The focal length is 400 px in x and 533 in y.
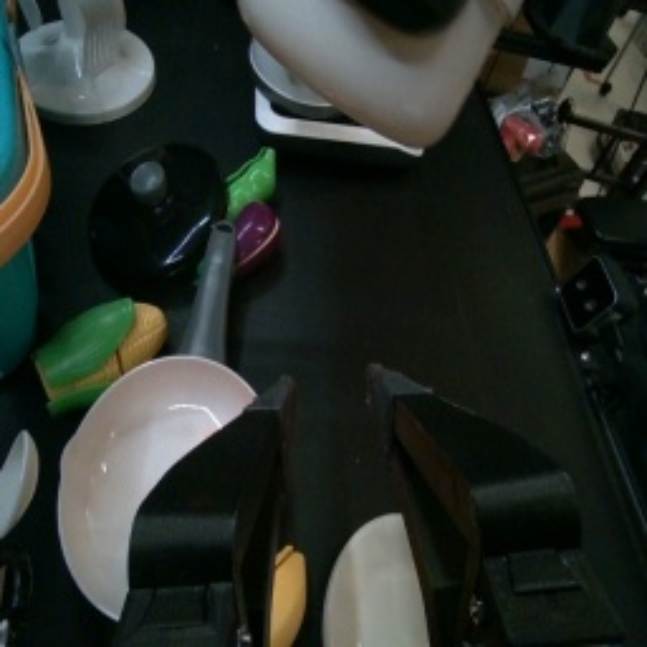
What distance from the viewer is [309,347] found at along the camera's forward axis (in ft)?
1.060

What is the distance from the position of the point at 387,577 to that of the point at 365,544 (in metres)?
0.020

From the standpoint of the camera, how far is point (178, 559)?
6.9cm

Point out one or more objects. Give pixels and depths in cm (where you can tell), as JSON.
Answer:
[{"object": "grey handle", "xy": [211, 299], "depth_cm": 27.9}, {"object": "pot", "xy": [289, 89]}]

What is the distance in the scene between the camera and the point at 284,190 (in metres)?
0.400

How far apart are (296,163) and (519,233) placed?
25.5 cm

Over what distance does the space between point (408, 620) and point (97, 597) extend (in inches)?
6.72

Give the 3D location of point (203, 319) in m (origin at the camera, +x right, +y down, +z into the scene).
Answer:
(-0.083, -0.003, 0.272)

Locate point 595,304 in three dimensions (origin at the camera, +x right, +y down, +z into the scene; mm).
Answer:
(251, -15, 365)

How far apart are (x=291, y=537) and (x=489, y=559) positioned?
8.01 inches

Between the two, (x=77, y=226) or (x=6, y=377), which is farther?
(x=77, y=226)

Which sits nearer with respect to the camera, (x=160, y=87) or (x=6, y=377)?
(x=6, y=377)

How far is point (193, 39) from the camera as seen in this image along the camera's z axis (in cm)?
48.9

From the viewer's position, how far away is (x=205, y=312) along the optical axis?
10.82 inches

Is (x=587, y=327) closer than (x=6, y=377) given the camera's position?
No

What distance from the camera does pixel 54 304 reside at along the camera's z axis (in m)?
0.297

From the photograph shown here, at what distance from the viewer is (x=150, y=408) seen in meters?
0.252

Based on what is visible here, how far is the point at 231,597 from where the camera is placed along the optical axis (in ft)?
0.225
